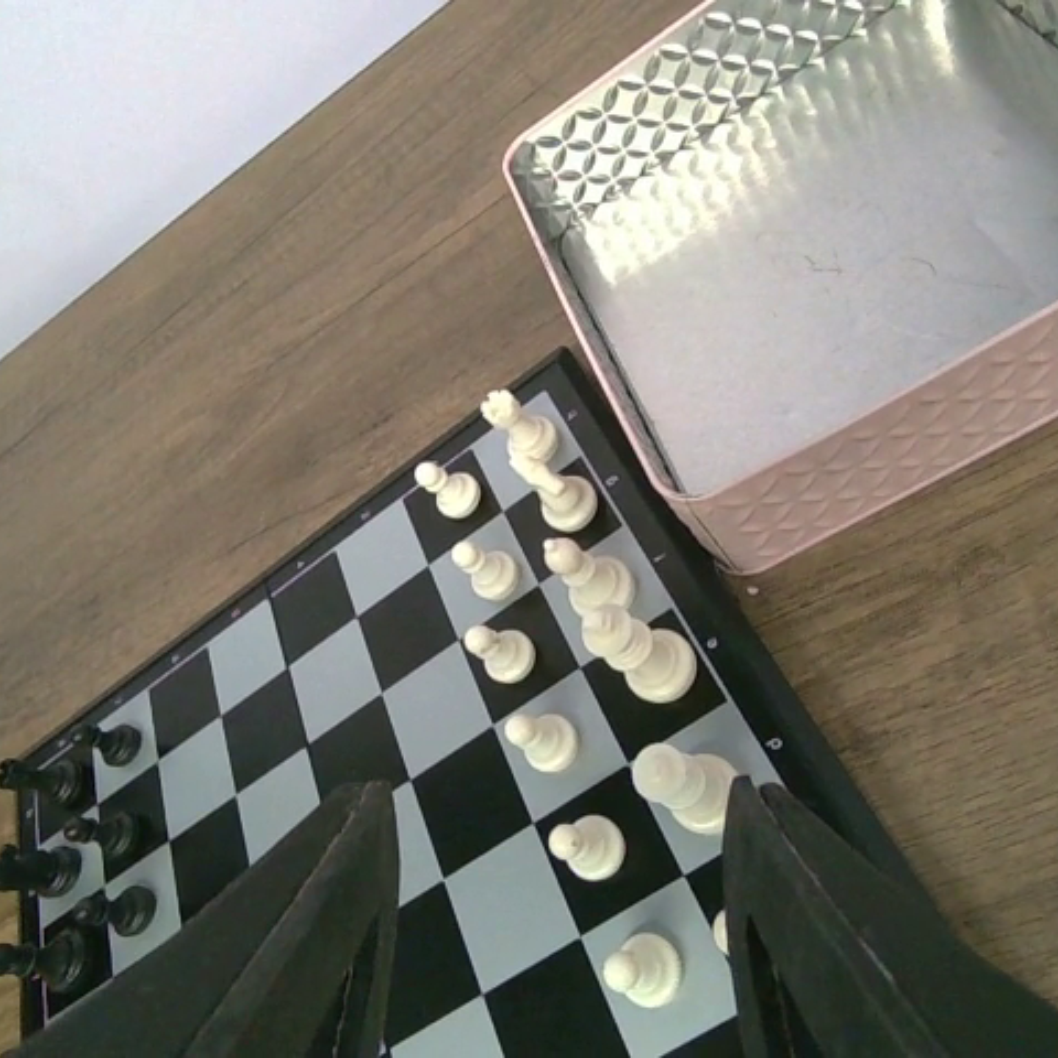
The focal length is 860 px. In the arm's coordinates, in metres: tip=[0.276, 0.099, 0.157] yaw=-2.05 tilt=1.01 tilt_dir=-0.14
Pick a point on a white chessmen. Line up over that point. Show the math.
White chessmen: pixel (600, 583)
Where the gripper would land: (837, 916)
Gap right in the picture ≈ -0.045 m
Gap up in the picture ≈ 0.085 m
Picture right, in the arm's axes = (cos(yaw), sin(yaw)) = (cos(-2.05), sin(-2.05)) = (-0.461, -0.887)
Picture up, in the arm's axes = (-sin(yaw), cos(yaw)) = (0.887, -0.461)
Move = gap right · picture right + gap up · picture up = -0.045 · (-0.461, -0.887) + 0.085 · (0.887, -0.461) = (0.096, 0.001) m
Goal = tip + move = (0.276, 0.099) + (0.096, 0.001) = (0.372, 0.100) m
Length of the move = √(0.096² + 0.001²) = 0.096 m
Lined up already (within 0.02 m)? 0.096 ≥ 0.02, so no
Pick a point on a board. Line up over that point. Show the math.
Board: pixel (331, 677)
Where the gripper would land: (837, 916)
Gap right in the picture ≈ -0.151 m
Gap up in the picture ≈ 0.076 m
Picture right, in the arm's axes = (cos(yaw), sin(yaw)) = (cos(-2.05), sin(-2.05)) = (-0.461, -0.887)
Picture up, in the arm's axes = (-sin(yaw), cos(yaw)) = (0.887, -0.461)
Move = gap right · picture right + gap up · picture up = -0.151 · (-0.461, -0.887) + 0.076 · (0.887, -0.461) = (0.137, 0.099) m
Goal = tip + move = (0.276, 0.099) + (0.137, 0.099) = (0.413, 0.198) m
Length of the move = √(0.137² + 0.099²) = 0.169 m
Lined up already (within 0.02 m)? 0.169 ≥ 0.02, so no
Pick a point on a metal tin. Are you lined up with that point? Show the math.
Metal tin: pixel (854, 236)
Where the gripper would land: (837, 916)
Gap right in the picture ≈ 0.037 m
Gap up in the picture ≈ 0.200 m
Picture right, in the arm's axes = (cos(yaw), sin(yaw)) = (cos(-2.05), sin(-2.05)) = (-0.461, -0.887)
Picture up, in the arm's axes = (-sin(yaw), cos(yaw)) = (0.887, -0.461)
Move = gap right · picture right + gap up · picture up = 0.037 · (-0.461, -0.887) + 0.200 · (0.887, -0.461) = (0.160, -0.125) m
Goal = tip + move = (0.276, 0.099) + (0.160, -0.125) = (0.436, -0.026) m
Length of the move = √(0.160² + (-0.125)²) = 0.203 m
Lined up (within 0.02 m)? 0.203 ≥ 0.02, so no
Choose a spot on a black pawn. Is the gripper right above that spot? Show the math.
Black pawn: pixel (131, 913)
Where the gripper would land: (837, 916)
Gap right in the picture ≈ -0.221 m
Gap up in the picture ≈ 0.004 m
Picture right, in the arm's axes = (cos(yaw), sin(yaw)) = (cos(-2.05), sin(-2.05)) = (-0.461, -0.887)
Picture up, in the arm's axes = (-sin(yaw), cos(yaw)) = (0.887, -0.461)
Move = gap right · picture right + gap up · picture up = -0.221 · (-0.461, -0.887) + 0.004 · (0.887, -0.461) = (0.105, 0.194) m
Goal = tip + move = (0.276, 0.099) + (0.105, 0.194) = (0.381, 0.293) m
Length of the move = √(0.105² + 0.194²) = 0.221 m
Lined up (within 0.02 m)? 0.221 ≥ 0.02, so no
